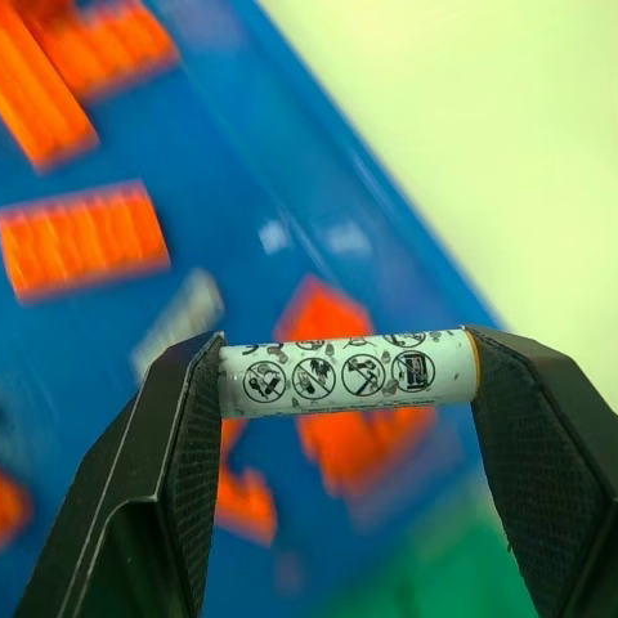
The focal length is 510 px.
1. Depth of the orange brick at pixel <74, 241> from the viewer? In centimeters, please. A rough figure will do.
20 cm
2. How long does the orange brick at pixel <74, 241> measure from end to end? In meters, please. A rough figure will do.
0.06 m
